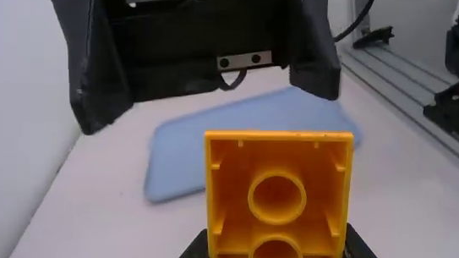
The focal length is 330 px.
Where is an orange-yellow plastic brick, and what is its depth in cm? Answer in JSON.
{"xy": [278, 186], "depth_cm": 7.9}
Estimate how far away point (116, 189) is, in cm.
58.9
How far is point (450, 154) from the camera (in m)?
0.495
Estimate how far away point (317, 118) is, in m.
0.656
